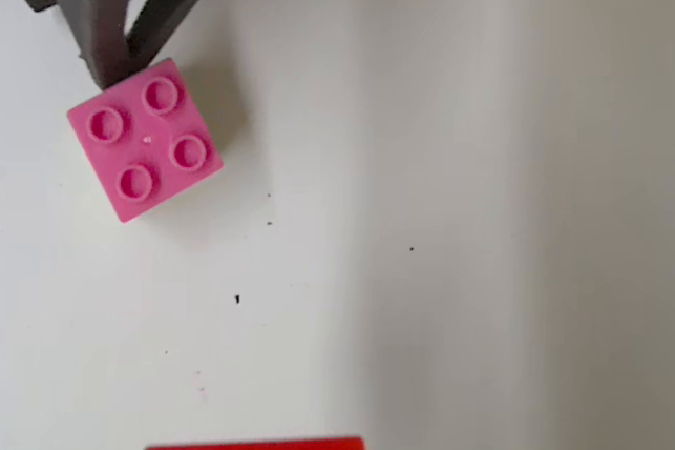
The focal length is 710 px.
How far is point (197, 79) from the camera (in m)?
0.235
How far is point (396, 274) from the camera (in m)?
0.253
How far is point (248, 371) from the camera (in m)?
0.243
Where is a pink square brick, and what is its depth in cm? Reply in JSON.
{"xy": [140, 129], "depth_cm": 20.3}
